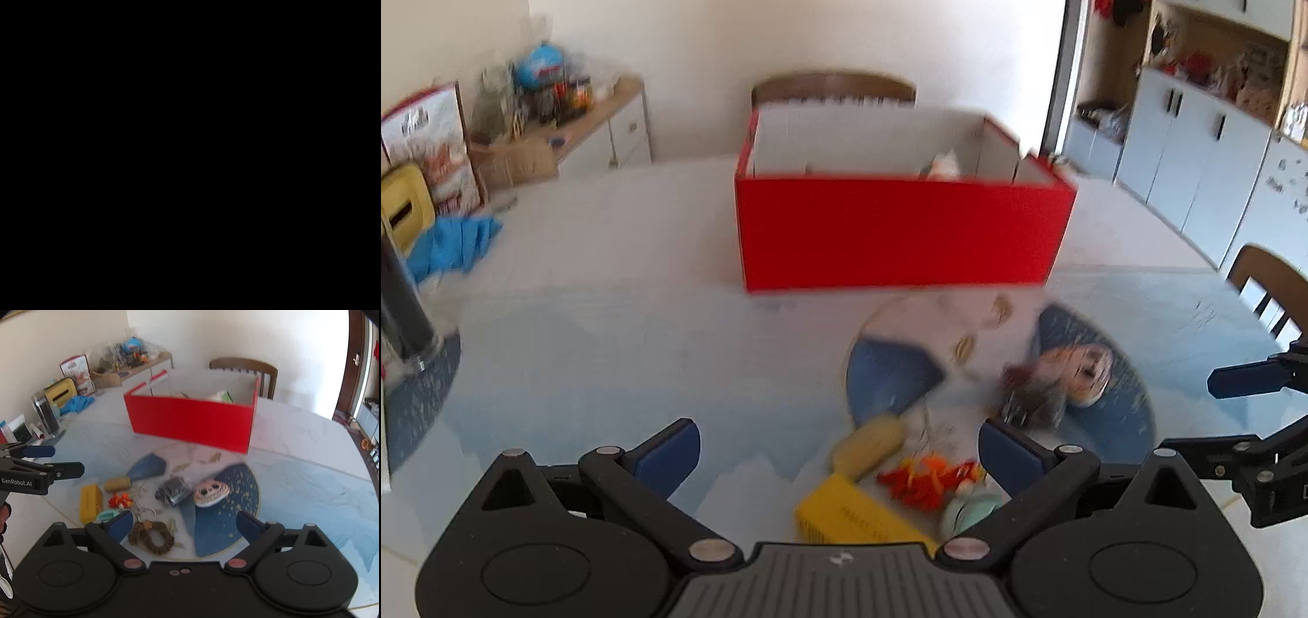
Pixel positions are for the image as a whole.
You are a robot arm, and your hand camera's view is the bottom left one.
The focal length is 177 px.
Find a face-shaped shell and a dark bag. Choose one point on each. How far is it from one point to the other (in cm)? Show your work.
Face-shaped shell: pixel (211, 492), depth ~ 24.7 cm
Dark bag: pixel (174, 491), depth ~ 25.2 cm
Difference across the image ~ 5.3 cm
Depth difference = 25.2 - 24.7 = 0.5 cm
Total distance = sqrt(difference across the image**2 + depth difference**2) = sqrt(5.3**2 + 0.5**2) = 5.3 cm
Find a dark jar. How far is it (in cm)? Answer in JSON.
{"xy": [47, 418], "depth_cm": 44.7}
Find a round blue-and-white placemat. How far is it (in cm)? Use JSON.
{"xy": [225, 523], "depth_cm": 24.6}
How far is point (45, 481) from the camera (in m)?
0.132
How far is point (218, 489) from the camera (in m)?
0.249
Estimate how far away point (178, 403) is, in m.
0.314
